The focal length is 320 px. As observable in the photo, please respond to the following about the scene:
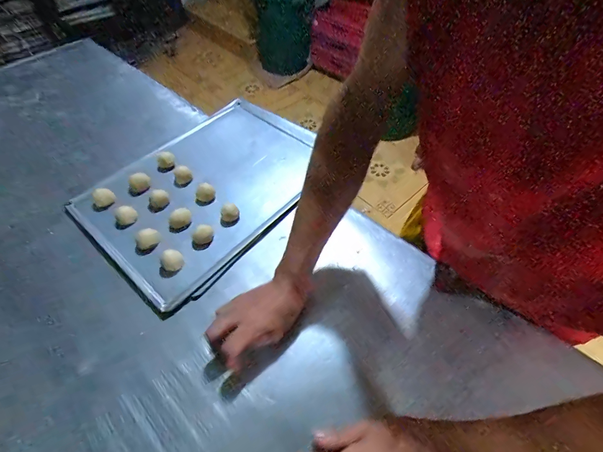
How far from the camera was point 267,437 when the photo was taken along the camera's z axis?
1.350 ft

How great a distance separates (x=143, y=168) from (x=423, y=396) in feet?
2.08

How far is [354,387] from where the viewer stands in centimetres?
44.6

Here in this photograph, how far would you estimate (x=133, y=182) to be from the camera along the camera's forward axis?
0.63m

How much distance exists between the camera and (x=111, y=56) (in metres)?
0.68

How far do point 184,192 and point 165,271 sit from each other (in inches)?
6.64

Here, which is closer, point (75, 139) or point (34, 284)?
point (34, 284)

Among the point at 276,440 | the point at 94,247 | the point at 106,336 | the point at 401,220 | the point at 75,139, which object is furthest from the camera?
the point at 401,220

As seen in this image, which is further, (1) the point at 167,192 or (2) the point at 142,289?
(1) the point at 167,192

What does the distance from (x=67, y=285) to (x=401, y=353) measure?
55.7 cm

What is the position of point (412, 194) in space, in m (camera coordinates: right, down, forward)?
(0.579, -0.162, 1.667)

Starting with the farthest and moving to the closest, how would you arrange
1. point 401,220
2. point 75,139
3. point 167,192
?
point 401,220
point 75,139
point 167,192

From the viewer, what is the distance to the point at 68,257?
0.56m

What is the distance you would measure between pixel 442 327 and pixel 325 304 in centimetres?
17.7

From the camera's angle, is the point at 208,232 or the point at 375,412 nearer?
the point at 375,412

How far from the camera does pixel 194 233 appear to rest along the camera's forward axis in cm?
57.3

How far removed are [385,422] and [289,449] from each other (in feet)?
0.42

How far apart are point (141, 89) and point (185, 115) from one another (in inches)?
6.30

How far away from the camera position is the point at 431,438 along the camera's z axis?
344mm

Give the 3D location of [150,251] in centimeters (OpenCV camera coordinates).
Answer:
(-25.8, 4.4, 54.5)

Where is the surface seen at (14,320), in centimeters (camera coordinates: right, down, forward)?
(-44.3, 14.6, 49.3)

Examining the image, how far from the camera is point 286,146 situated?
28.04 inches

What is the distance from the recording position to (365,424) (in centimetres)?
38.0
